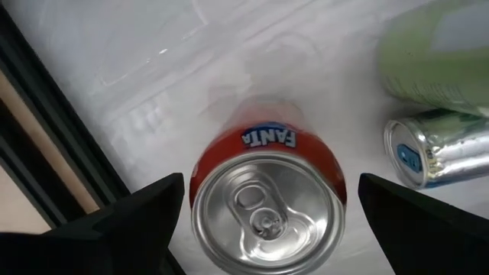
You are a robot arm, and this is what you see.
Zoomed in at the top of this image and scrolling down, which of the orange Fanta can located at column 267, row 206 or the green can located at column 435, row 54 comes into view first?
Answer:
The green can
With pixel x increasing to the right, is the image centre's x minus the blue can located at column 439, row 153's x-coordinate negative or positive?
Answer:
Negative
Reading the picture upward from its lower edge, which comes last, the green can located at column 435, row 54 or the orange Fanta can located at column 267, row 206?
Answer:
The green can
Sweeping across the picture rightward, which of the orange Fanta can located at column 267, row 206 or the blue can located at column 439, row 153 gets touched first?
Answer:
The orange Fanta can
If your gaze crosses the photo side to side and lands on the green can located at column 435, row 54 later than the orange Fanta can located at column 267, row 206, which edge is it heading toward, right or left?
Answer:
Right
If someone wants the gripper to back off from the green can located at column 435, row 54, which way, left or right, should they move it in the camera's view?
Answer:
Left
